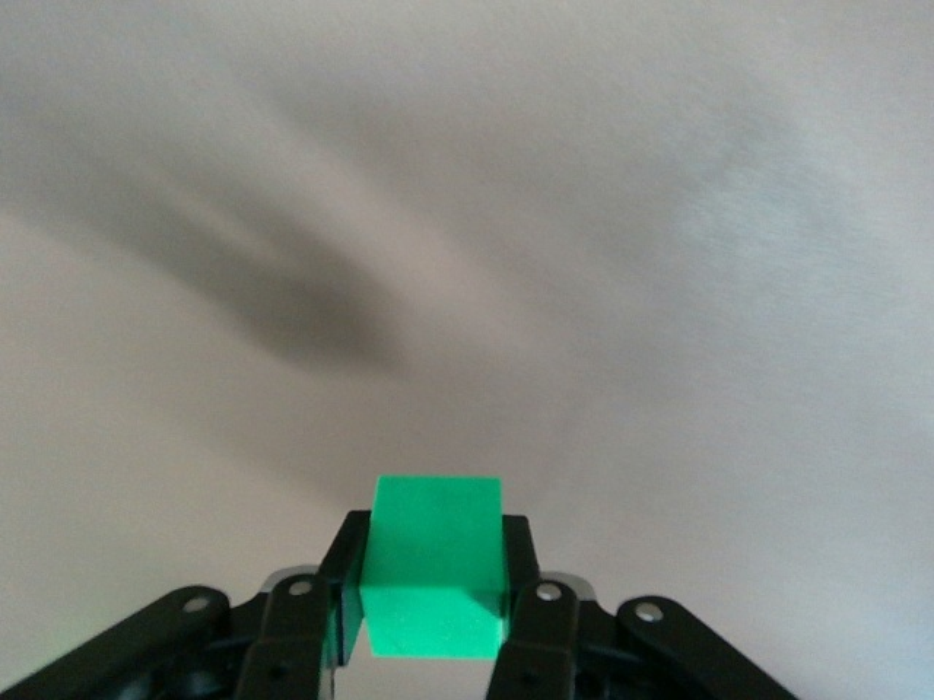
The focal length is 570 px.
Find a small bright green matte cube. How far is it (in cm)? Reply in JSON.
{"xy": [432, 582], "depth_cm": 12.2}
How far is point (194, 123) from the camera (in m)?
0.16
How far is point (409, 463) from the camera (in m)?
0.24
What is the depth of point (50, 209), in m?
0.18
